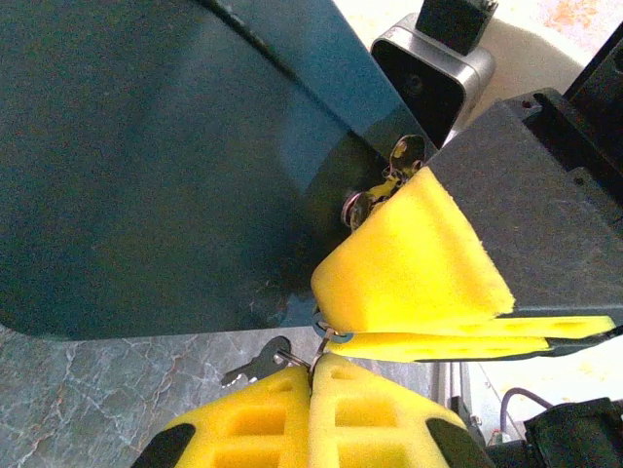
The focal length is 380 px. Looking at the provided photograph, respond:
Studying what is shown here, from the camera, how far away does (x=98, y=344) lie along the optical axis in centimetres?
14.2

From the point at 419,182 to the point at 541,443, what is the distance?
14.28 inches

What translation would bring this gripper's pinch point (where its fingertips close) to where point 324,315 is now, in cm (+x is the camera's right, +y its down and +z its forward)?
(0.3, -1.5, 0.2)

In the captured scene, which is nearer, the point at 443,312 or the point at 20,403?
the point at 443,312

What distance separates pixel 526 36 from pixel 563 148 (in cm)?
5.5

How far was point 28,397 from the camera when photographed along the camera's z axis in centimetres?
11.7

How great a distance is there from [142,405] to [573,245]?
5.89 inches

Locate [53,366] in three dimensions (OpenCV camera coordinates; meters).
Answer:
(-0.085, 0.044, 0.126)

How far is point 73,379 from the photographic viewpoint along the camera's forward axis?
130 millimetres

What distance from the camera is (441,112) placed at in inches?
5.81

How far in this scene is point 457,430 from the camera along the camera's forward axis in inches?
2.39

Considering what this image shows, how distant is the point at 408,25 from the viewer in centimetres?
14.2

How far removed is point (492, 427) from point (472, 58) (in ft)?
1.86

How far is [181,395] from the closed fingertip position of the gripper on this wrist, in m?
0.09

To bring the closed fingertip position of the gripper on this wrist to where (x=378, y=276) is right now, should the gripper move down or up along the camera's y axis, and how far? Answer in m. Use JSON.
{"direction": "up", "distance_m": 0.026}

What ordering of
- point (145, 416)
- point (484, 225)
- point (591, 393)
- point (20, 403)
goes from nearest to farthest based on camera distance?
point (484, 225) < point (20, 403) < point (145, 416) < point (591, 393)

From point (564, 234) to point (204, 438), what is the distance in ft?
0.26

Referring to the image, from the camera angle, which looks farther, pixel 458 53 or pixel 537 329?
pixel 458 53

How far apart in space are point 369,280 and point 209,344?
0.412 feet

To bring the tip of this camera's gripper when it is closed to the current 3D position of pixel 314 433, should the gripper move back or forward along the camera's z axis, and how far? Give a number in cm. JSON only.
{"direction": "back", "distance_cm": 3.3}

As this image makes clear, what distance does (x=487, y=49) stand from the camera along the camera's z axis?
13.8cm

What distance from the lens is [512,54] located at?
0.14 m

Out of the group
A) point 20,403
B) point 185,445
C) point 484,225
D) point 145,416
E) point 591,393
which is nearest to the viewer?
point 185,445

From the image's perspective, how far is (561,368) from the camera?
0.61 metres

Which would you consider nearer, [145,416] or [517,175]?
[517,175]

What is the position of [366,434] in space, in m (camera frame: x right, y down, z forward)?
(0.009, 0.031, 0.060)

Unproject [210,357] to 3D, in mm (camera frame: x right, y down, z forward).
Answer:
(-46, 59, 184)
